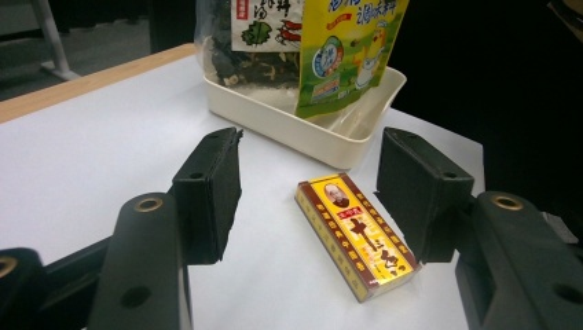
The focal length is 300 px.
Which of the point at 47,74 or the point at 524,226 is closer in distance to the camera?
the point at 524,226

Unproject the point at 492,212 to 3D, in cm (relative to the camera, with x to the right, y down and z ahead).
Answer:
(4.7, 1.1, 7.0)

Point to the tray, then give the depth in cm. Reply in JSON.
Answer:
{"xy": [310, 129], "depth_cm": 33.5}

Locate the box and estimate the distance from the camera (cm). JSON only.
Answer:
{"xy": [356, 234], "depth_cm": 26.3}

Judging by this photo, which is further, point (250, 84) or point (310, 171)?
point (250, 84)

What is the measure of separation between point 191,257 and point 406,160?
71 mm

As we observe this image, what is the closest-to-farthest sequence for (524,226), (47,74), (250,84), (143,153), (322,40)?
(524,226), (322,40), (143,153), (250,84), (47,74)

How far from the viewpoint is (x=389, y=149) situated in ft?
0.34

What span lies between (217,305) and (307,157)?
0.668 ft

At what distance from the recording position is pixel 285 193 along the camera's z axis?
0.32 metres

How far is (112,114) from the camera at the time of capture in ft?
1.19

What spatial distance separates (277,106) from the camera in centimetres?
43.9

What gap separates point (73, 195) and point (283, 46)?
0.909 ft

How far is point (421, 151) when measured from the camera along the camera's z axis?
0.09 meters

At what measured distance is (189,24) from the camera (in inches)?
52.85

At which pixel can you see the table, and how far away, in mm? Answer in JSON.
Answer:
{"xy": [83, 150], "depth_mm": 310}

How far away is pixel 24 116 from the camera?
334 mm

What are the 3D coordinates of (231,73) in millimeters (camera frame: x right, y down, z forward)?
(-75, -116, 376)

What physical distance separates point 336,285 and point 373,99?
0.879 feet

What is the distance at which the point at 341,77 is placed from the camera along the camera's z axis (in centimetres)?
33.4
